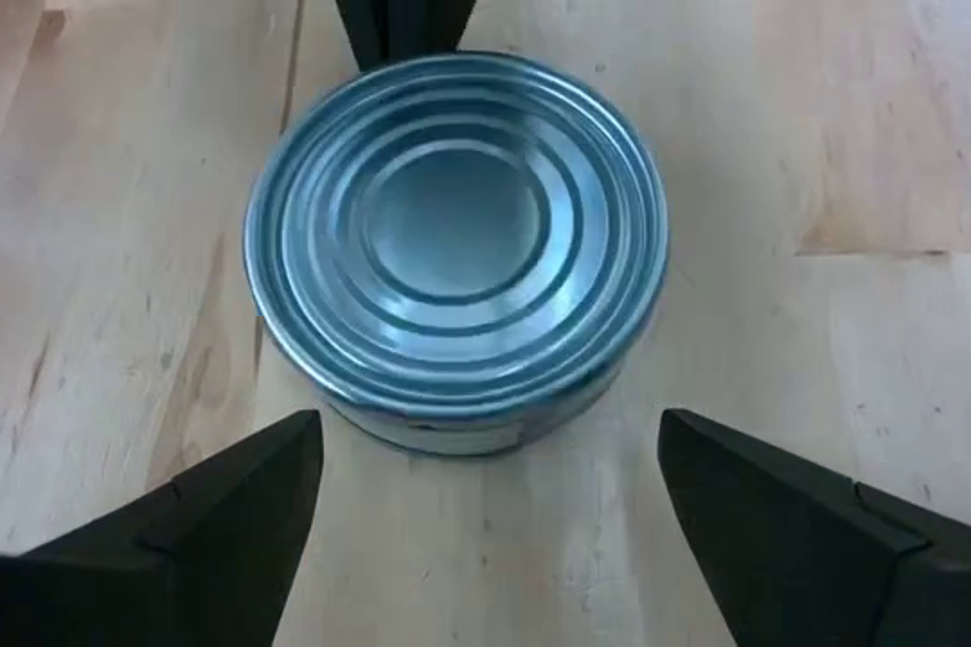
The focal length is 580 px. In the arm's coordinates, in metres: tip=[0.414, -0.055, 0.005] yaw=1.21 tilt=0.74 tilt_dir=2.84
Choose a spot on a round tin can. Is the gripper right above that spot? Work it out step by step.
Round tin can: pixel (459, 221)
Where the gripper would land: (495, 430)
Gap right in the image ≈ -0.005 m
Gap up in the image ≈ 0.034 m
Image right, in the arm's axes = (cos(yaw), sin(yaw)) = (cos(1.21), sin(1.21)) = (0.353, 0.936)
Image up, in the arm's axes = (-sin(yaw), cos(yaw)) = (-0.936, 0.353)
Move = gap right · image right + gap up · image up = -0.005 · (0.353, 0.936) + 0.034 · (-0.936, 0.353) = (-0.034, 0.007) m
Target = tip + move = (0.414, -0.055) + (-0.034, 0.007) = (0.380, -0.048) m
Distance to move = √((-0.034)² + 0.007²) = 0.035 m
Lined up (within 0.02 m)? 0.035 ≥ 0.02, so no
